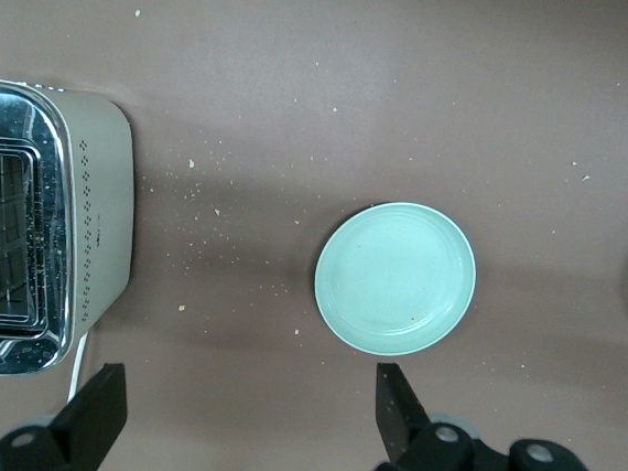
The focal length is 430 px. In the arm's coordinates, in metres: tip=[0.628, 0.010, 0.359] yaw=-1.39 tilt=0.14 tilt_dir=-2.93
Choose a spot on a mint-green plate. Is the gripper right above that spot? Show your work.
Mint-green plate: at (393, 278)
Where the gripper would land: (269, 195)
Gap right in the picture ≈ 0.155 m
Gap up in the picture ≈ -0.110 m
Picture right, in the arm's axes = (cos(yaw), sin(yaw)) = (cos(-1.39), sin(-1.39)) = (0.180, -0.984)
Picture up, in the arm's axes = (-sin(yaw), cos(yaw)) = (0.984, 0.180)
Move = gap right * picture right + gap up * picture up = 0.155 * (0.180, -0.984) + (-0.110) * (0.984, 0.180) = (-0.080, -0.172) m
New position = tip + move = (0.628, 0.010) + (-0.080, -0.172) = (0.548, -0.162) m
Distance to move = sqrt((-0.080)^2 + (-0.172)^2) = 0.190 m
Lined up (within 0.02 m)? 0.190 >= 0.02, so no
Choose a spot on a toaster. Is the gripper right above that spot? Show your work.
Toaster: at (89, 229)
Where the gripper would land: (269, 195)
Gap right in the picture ≈ -0.158 m
Gap up in the picture ≈ -0.001 m
Picture right, in the arm's axes = (cos(yaw), sin(yaw)) = (cos(-1.39), sin(-1.39)) = (0.180, -0.984)
Picture up, in the arm's axes = (-sin(yaw), cos(yaw)) = (0.984, 0.180)
Move = gap right * picture right + gap up * picture up = -0.158 * (0.180, -0.984) + (-0.001) * (0.984, 0.180) = (-0.029, 0.155) m
New position = tip + move = (0.628, 0.010) + (-0.029, 0.155) = (0.599, 0.165) m
Distance to move = sqrt((-0.029)^2 + 0.155^2) = 0.158 m
Lined up (within 0.02 m)? 0.158 >= 0.02, so no
